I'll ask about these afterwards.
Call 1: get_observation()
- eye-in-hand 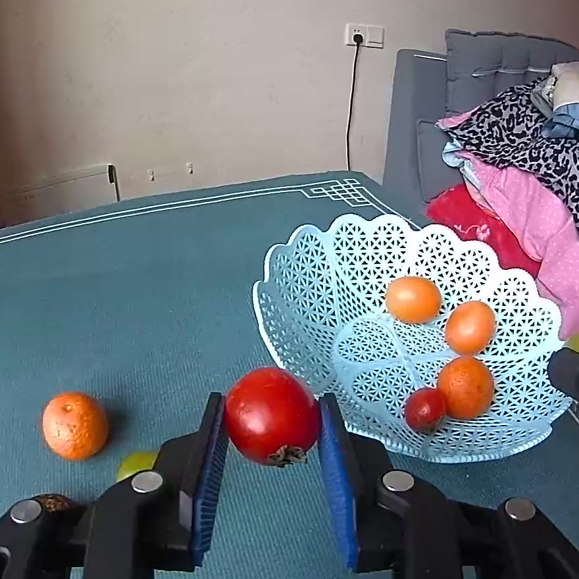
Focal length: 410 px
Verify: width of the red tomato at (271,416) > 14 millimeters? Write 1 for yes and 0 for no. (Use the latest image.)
1
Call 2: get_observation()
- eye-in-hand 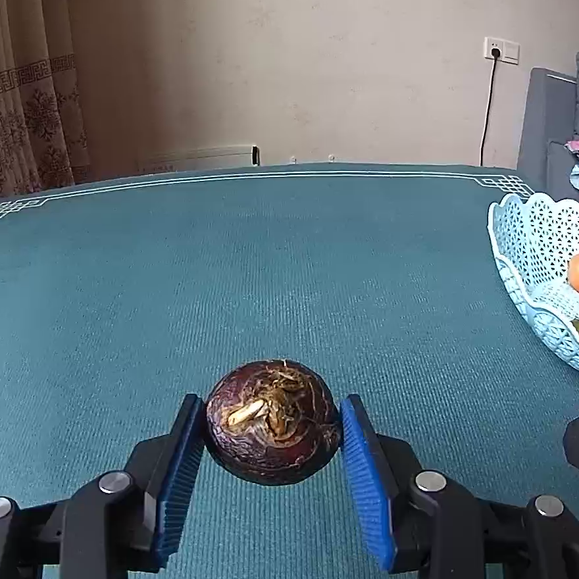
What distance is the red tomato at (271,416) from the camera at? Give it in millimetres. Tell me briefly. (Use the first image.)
It's roughly 102 millimeters from the lens.
